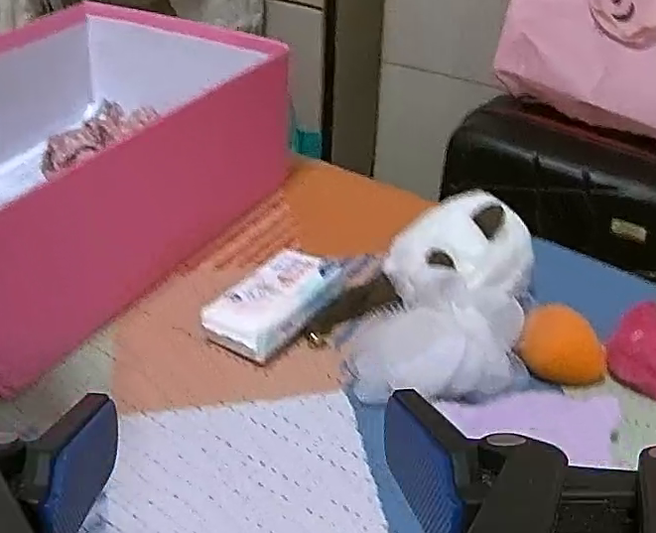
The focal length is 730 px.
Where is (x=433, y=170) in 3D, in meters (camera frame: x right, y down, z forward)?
(0.182, -0.164, 1.263)

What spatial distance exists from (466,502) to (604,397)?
28.1 cm

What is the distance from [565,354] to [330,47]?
28.57 inches

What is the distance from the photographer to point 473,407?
1.137ft

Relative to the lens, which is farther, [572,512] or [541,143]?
[541,143]

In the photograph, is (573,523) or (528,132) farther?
(528,132)

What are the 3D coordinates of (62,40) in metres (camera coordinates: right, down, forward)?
(-0.213, -0.184, 0.552)

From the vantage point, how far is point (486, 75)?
44.46 inches

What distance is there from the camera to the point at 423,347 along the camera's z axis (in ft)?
1.16

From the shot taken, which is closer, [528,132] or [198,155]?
[198,155]

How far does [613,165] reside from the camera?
2.946 feet

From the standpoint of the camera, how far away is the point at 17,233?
0.32 metres

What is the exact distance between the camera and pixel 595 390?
0.39 meters

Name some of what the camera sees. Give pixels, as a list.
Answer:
- purple plush [534,416]

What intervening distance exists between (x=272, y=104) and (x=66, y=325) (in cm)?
20.7

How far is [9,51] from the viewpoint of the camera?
19.97 inches

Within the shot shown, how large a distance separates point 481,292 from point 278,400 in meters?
0.12

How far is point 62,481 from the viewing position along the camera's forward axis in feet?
0.33
